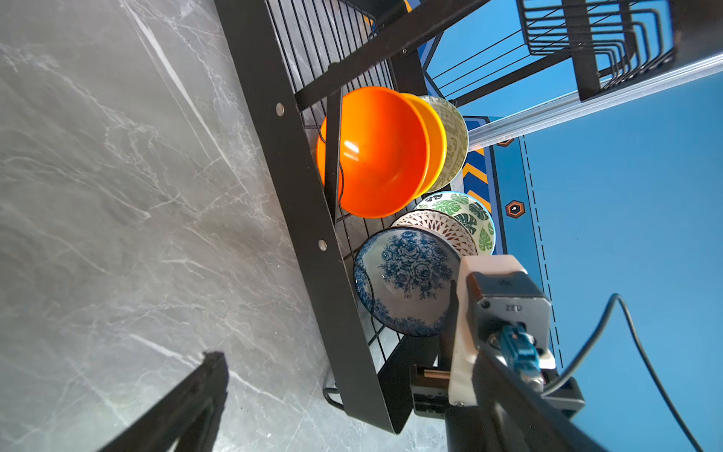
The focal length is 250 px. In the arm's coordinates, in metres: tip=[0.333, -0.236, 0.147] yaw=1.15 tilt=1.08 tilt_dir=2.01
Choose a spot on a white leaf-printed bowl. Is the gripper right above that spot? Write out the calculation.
White leaf-printed bowl: at (465, 213)
Going straight down, the gripper lands at: (207, 334)
Offset right in the image: about 0.311 m
Offset up in the image: about 0.136 m
Image right, in the arm's axes = (cos(yaw), sin(yaw)) = (cos(1.15), sin(1.15)) = (0.408, 0.913)
Image up, in the arm's axes = (-sin(yaw), cos(yaw)) = (-0.913, 0.408)
Move = offset right * image right + offset up * image up = 0.311 * (0.408, 0.913) + 0.136 * (-0.913, 0.408) = (0.003, 0.339) m
New position = tip + move = (0.333, -0.236) + (0.003, 0.339) = (0.336, 0.103) m
Length of the move = sqrt(0.003^2 + 0.339^2) = 0.339 m
Lined up (within 0.02 m)? 0.339 >= 0.02, so no
